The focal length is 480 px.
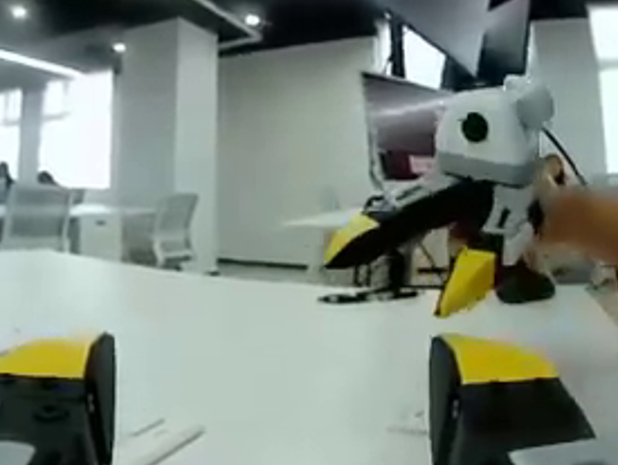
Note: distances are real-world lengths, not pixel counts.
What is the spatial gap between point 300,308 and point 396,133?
1.404 feet

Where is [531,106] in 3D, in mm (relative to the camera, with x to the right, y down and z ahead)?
(173, -89, 329)

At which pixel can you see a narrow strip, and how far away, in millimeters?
(151, 445), 299 millimeters

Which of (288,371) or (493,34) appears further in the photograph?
(493,34)

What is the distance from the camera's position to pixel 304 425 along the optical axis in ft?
1.142

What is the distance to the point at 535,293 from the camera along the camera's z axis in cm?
64.4

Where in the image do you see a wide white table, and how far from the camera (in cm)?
(275, 394), 40.2 cm

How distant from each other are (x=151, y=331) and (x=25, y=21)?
4.927 meters

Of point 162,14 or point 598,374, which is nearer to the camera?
point 598,374

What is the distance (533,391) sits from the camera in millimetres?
87

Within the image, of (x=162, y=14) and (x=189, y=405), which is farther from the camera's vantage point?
(x=162, y=14)

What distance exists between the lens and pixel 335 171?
190.87 inches

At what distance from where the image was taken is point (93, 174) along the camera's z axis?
203.31 inches

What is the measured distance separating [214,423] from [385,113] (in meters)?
0.711

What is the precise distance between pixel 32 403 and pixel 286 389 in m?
0.349

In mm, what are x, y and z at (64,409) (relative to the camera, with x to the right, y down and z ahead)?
(-46, 37, 80)

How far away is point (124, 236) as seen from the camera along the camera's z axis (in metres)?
3.351

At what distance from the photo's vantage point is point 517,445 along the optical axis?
0.072 metres

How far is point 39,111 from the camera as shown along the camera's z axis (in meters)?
5.295
